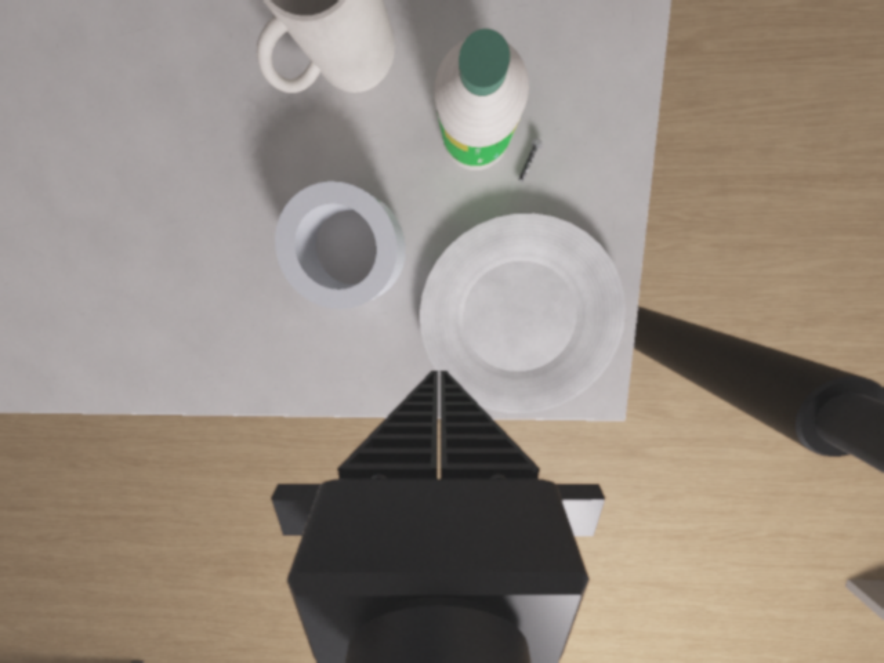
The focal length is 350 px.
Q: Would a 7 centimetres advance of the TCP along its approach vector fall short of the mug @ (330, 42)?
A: Yes
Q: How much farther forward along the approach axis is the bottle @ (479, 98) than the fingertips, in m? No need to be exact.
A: 0.13 metres ahead.
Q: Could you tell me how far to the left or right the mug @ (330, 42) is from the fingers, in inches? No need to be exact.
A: That's 3 inches left.
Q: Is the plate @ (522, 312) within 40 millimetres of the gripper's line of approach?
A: No
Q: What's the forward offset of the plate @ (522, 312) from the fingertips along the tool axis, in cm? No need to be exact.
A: 19 centimetres or so.
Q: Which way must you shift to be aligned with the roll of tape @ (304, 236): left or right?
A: From what I can see, left.
